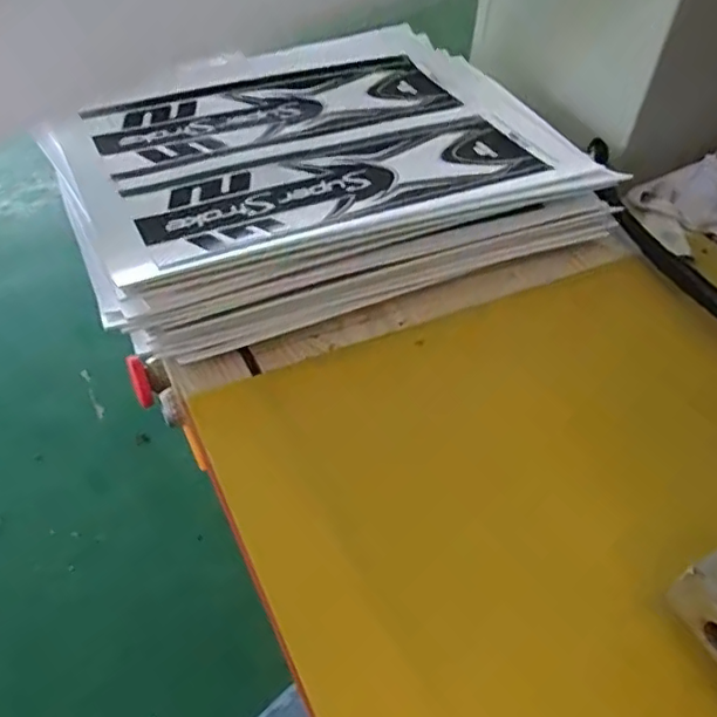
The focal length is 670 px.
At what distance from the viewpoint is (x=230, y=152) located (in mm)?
447

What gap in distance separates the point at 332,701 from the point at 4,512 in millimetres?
1113

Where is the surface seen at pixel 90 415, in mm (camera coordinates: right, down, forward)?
(-575, 122, 1431)

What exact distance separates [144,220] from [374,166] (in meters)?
0.15

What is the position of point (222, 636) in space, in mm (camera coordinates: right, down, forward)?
(-248, 505, 1209)

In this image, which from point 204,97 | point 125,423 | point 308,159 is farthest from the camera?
point 125,423

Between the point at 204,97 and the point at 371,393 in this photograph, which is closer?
the point at 371,393

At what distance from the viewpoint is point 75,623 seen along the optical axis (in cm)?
115.1

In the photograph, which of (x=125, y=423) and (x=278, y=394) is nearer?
(x=278, y=394)

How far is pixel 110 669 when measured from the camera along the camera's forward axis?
115.2 centimetres

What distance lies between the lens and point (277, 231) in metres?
0.38

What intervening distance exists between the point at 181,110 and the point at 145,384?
203mm

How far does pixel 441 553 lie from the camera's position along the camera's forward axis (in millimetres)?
456

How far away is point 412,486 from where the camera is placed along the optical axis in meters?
0.45

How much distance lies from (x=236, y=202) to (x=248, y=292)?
7.5 cm

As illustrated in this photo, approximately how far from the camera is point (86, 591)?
1.17 meters

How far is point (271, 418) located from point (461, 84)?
31.5 cm

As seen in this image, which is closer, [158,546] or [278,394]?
[278,394]

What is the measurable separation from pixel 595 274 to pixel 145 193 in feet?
1.00

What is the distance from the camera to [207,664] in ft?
3.91

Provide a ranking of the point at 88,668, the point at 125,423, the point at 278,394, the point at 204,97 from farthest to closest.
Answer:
1. the point at 125,423
2. the point at 88,668
3. the point at 204,97
4. the point at 278,394

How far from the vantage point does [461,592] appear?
17.88 inches

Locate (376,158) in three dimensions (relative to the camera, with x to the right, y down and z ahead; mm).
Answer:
(12, -136, 453)
